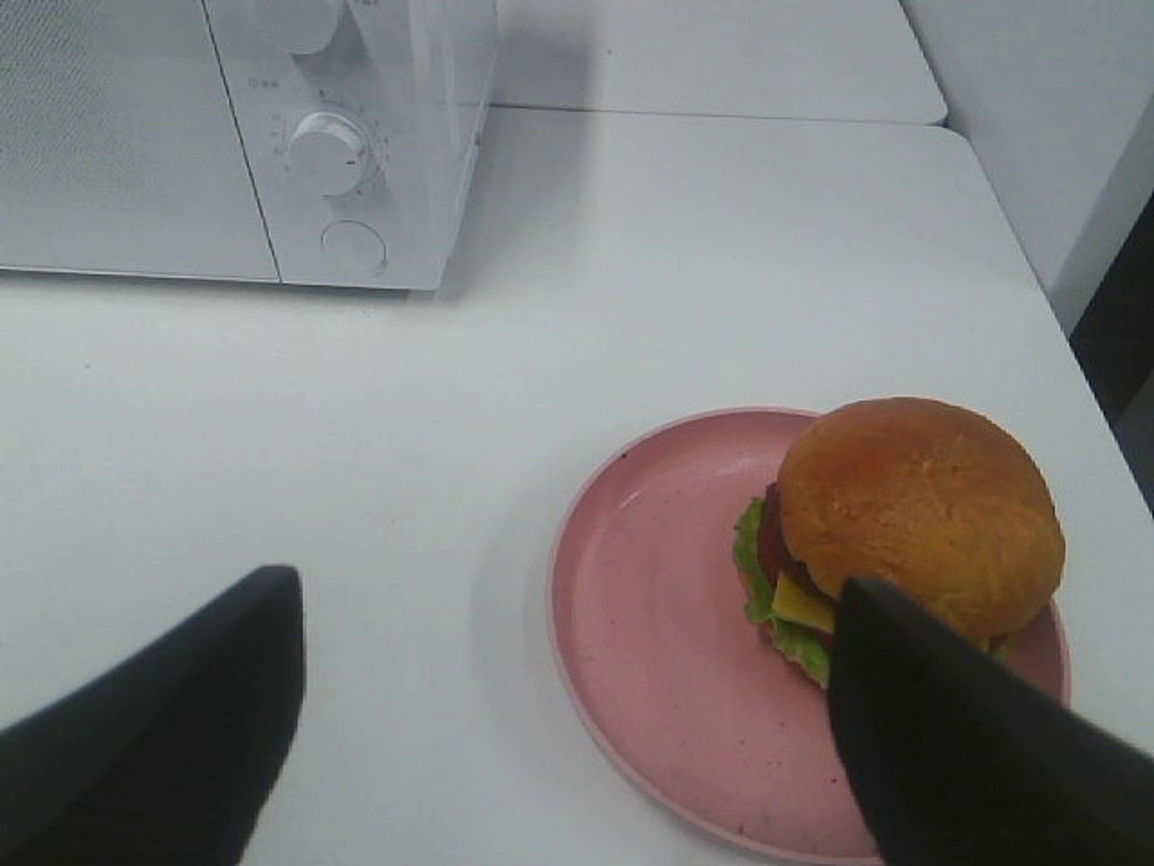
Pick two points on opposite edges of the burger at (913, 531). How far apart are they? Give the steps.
Actual size ≈ 12.1 cm
Edges: (734, 562), (1054, 507)
Size in pixels = √((1054 − 734)² + (562 − 507)²) = 325 px
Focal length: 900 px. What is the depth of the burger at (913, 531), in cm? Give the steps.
Distance from the camera = focal length × actual size / size in pixels = 900 × 12.1 / 325 = 33.5 cm
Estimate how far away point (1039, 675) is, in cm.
34.8
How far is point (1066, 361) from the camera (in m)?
0.491
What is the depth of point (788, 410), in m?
0.426
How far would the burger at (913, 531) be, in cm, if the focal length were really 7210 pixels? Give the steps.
Distance from the camera = focal length × actual size / size in pixels = 7210 × 12.1 / 325 = 268.4 cm
